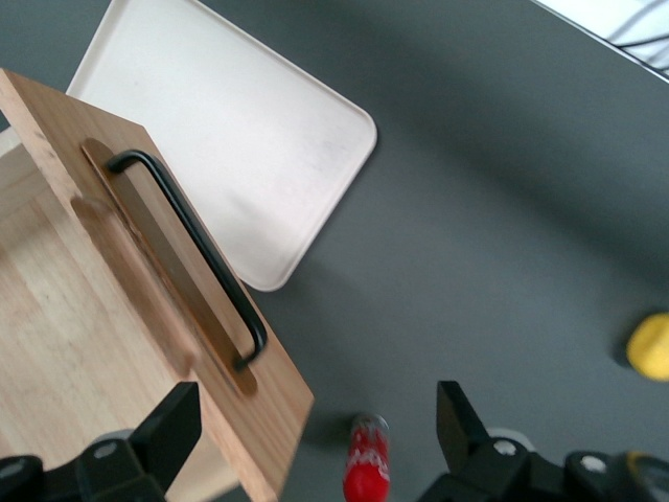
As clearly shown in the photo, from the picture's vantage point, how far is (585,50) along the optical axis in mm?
465

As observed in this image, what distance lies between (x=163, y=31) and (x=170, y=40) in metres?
0.014

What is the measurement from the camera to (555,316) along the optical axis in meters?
0.510

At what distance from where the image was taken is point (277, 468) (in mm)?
258

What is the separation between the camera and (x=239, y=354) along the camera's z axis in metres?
0.280

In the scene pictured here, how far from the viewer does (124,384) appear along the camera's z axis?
13.69 inches

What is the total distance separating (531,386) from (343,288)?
278mm

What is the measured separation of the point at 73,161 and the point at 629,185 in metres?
0.564

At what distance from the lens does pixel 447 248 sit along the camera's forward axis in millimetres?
512

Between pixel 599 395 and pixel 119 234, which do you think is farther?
pixel 599 395

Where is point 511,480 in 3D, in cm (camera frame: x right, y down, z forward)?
(3.6, 4.8, 8.4)

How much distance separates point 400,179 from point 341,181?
0.075 meters

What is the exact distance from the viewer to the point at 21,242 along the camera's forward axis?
34.2 centimetres

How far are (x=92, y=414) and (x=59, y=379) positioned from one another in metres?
0.043

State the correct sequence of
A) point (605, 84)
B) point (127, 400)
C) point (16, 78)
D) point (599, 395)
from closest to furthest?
point (16, 78) < point (127, 400) < point (605, 84) < point (599, 395)

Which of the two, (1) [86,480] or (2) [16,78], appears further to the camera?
(2) [16,78]

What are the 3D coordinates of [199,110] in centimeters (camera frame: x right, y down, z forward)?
(-18.2, -18.3, 51.9)

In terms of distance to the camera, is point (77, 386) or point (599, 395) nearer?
point (77, 386)

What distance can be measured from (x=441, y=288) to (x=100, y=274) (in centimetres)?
38.0

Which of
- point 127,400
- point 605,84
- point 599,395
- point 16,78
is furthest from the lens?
point 599,395

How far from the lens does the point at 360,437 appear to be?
50.3cm

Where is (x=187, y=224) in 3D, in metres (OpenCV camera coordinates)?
(-0.098, -0.018, 0.261)

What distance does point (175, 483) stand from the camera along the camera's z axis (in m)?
0.295
